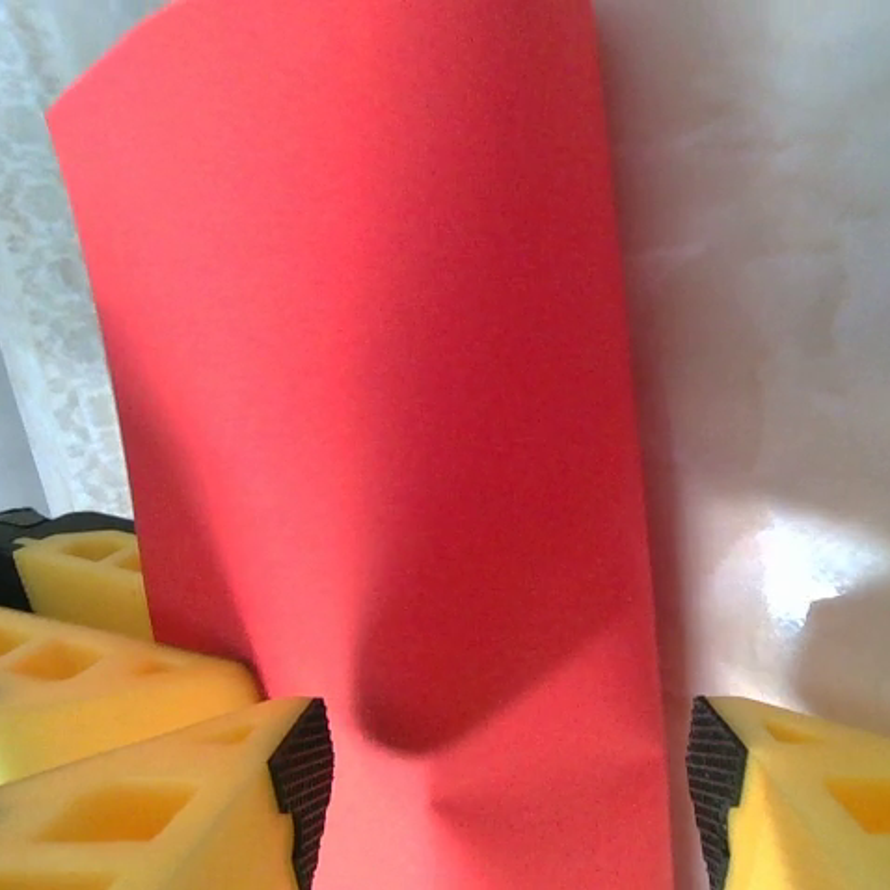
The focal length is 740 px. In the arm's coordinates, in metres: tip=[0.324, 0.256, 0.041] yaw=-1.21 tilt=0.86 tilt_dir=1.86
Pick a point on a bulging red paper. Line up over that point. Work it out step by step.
Bulging red paper: pixel (397, 373)
Spot straight below the gripper: (598, 676)
Gap right in the picture ~ -0.025 m
Gap up in the picture ~ 0.041 m
Picture right, in the arm's axes = (cos(yaw), sin(yaw)) = (cos(-1.21), sin(-1.21)) = (0.353, -0.936)
Picture up, in the arm's axes = (-sin(yaw), cos(yaw)) = (0.936, 0.353)
Move = gap right * picture right + gap up * picture up = -0.025 * (0.353, -0.936) + 0.041 * (0.936, 0.353) = (0.030, 0.038) m
Goal = tip + move = (0.324, 0.256) + (0.030, 0.038) = (0.354, 0.294) m
Length of the move = sqrt(0.030**2 + 0.038**2) = 0.048 m
Lined up before moving (within 0.02 m)? 0.048 >= 0.02, so no
